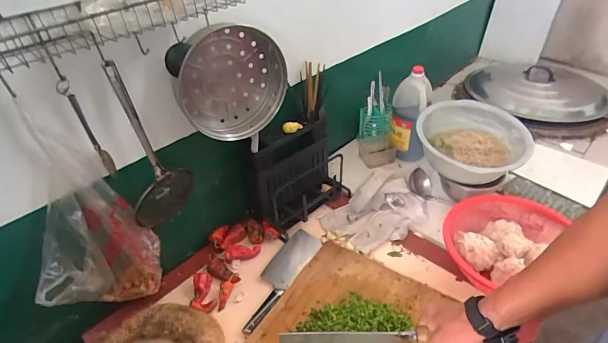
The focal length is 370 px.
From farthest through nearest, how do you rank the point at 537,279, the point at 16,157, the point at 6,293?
the point at 6,293 → the point at 16,157 → the point at 537,279

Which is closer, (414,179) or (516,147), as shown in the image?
(414,179)

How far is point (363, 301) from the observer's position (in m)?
0.78

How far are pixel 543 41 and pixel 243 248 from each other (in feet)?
5.66

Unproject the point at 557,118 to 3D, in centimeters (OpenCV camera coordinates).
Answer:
(93.4, -19.4, 135.1)

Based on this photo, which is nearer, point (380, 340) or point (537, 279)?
point (537, 279)

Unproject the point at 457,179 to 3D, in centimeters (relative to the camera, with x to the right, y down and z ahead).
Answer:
(41.2, 2.0, 98.3)

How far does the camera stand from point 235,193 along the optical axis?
37.99 inches

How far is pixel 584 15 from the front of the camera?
67.94 inches

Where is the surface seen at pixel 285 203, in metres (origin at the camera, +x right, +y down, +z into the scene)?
(-0.056, 0.094, 1.092)

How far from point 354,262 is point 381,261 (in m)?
0.07

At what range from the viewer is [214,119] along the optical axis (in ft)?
2.77

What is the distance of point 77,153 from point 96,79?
0.448ft

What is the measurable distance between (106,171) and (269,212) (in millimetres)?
470

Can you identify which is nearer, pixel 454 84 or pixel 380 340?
pixel 380 340

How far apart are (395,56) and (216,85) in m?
0.87

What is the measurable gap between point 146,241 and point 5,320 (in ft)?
0.93

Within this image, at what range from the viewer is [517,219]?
36.90 inches

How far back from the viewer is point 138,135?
2.300ft

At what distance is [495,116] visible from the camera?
107.2cm

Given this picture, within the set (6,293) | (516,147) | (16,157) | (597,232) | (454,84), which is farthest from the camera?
(454,84)

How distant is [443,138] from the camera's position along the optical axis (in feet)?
3.47

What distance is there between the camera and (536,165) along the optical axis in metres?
1.15
